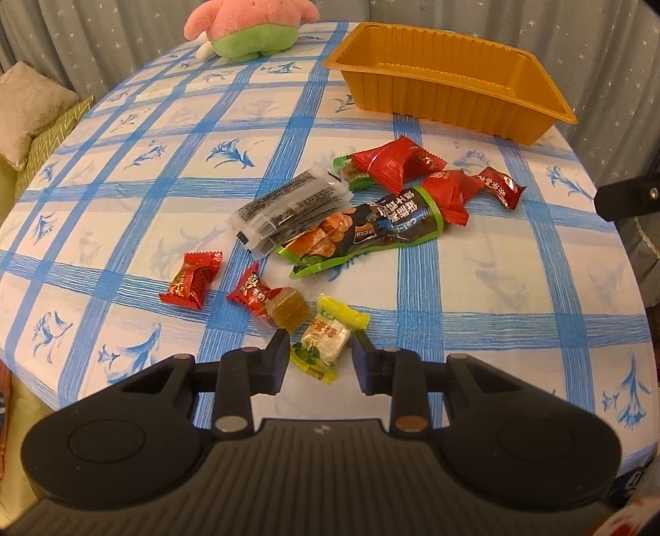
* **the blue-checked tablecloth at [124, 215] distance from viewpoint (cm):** 25.5
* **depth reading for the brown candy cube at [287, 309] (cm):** 17.0
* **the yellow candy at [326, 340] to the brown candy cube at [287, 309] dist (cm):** 2.8
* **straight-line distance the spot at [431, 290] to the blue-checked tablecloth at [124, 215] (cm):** 27.9
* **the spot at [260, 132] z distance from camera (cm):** 30.9
